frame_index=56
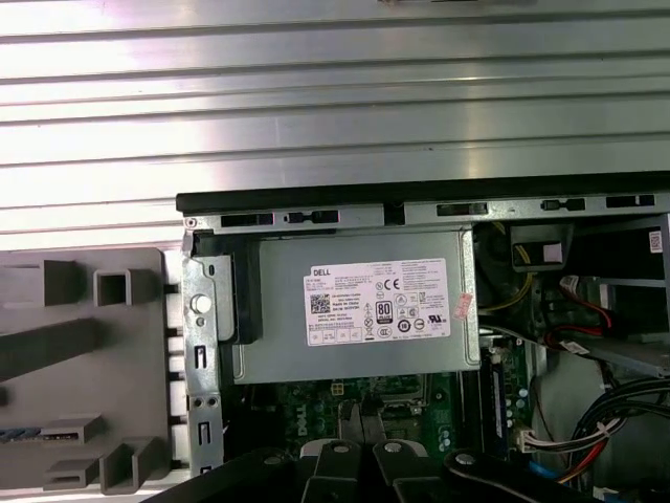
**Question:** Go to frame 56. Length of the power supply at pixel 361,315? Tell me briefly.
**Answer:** Best guess, 11.4 cm.

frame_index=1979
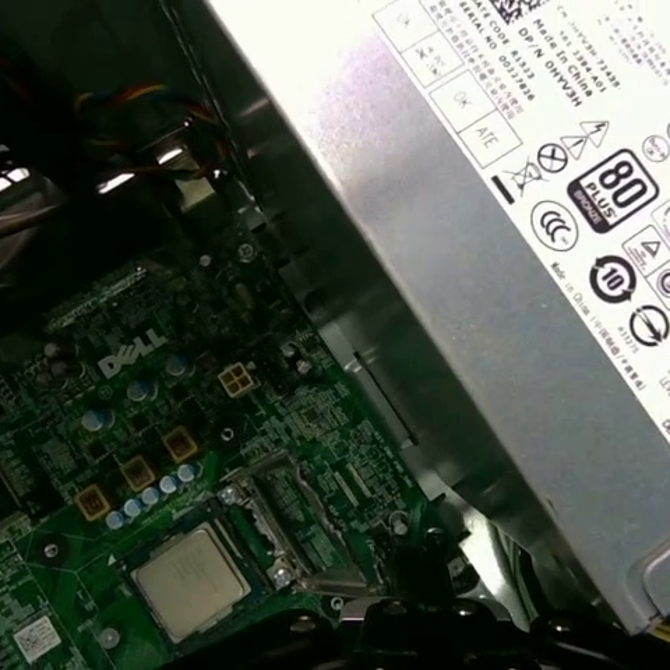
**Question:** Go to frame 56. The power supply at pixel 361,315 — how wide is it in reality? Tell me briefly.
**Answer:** Looks like 7.8 cm.

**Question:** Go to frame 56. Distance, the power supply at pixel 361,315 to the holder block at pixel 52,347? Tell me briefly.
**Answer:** Close to 25.2 cm.

